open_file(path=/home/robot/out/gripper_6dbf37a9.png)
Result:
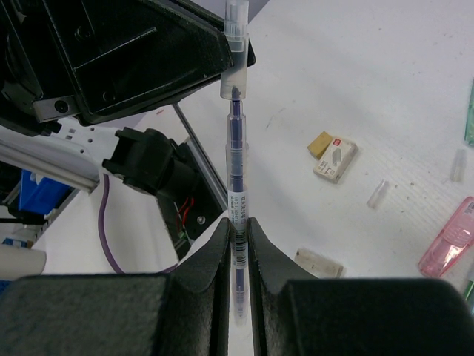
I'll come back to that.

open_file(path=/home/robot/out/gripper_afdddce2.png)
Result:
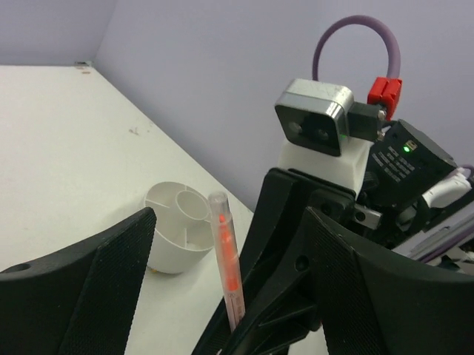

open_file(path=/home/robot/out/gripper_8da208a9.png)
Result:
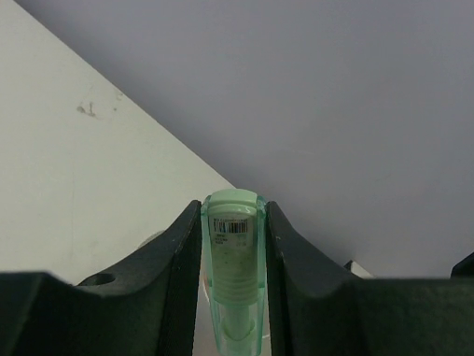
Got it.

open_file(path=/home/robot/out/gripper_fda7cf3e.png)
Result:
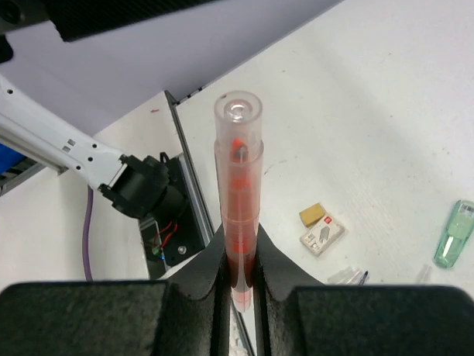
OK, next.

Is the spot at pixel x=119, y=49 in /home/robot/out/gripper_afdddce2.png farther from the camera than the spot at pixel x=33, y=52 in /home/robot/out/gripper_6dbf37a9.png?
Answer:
yes
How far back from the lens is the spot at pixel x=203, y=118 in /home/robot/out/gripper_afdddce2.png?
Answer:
about 80.9 centimetres
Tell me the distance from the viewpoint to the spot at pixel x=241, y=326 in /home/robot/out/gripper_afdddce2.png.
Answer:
about 15.3 centimetres
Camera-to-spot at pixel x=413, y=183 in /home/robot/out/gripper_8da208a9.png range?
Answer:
about 52.2 centimetres
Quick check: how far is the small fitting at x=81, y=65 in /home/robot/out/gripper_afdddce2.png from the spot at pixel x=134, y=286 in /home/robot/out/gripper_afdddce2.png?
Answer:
about 90.0 centimetres
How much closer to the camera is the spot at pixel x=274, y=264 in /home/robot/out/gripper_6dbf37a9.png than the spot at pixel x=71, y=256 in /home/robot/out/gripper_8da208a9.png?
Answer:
23.6 centimetres
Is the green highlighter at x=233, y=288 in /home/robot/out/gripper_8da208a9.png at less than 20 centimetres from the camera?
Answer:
yes
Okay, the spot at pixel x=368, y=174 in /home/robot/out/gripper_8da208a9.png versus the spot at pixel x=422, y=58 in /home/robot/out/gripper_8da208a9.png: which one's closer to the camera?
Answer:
the spot at pixel x=422, y=58 in /home/robot/out/gripper_8da208a9.png
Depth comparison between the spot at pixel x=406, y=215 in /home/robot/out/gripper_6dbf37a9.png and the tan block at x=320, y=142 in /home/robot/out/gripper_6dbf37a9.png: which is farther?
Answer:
the tan block at x=320, y=142 in /home/robot/out/gripper_6dbf37a9.png
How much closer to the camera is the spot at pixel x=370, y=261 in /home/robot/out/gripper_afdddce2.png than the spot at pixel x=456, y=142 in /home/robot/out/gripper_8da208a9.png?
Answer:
40.8 centimetres
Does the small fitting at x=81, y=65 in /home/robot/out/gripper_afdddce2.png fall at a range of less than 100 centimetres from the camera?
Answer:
yes
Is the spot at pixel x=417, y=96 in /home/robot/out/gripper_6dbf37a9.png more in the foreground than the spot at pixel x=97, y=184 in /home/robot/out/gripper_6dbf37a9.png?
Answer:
yes
